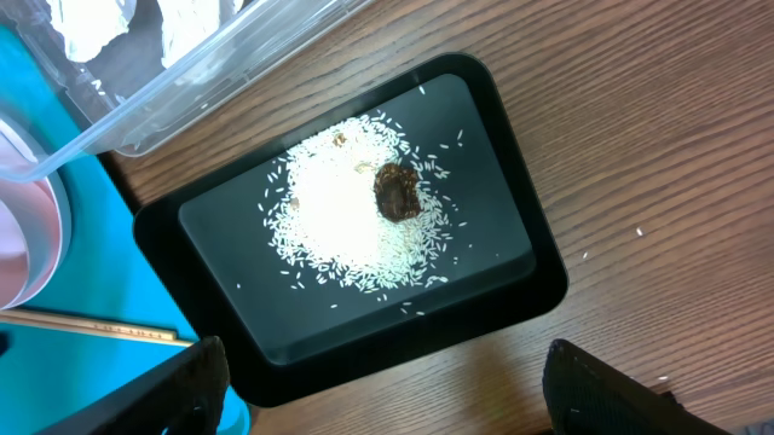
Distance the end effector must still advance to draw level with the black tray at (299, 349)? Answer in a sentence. Measured along the approach axis, the fingertips are short of the black tray by 19.4 cm.
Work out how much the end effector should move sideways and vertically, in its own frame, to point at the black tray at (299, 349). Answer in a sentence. To line the gripper up with the black tray at (299, 349) in its own frame, it should move 7.6 cm left and 18.1 cm down.
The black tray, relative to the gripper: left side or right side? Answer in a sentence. In this image, the black tray sits on the gripper's left.
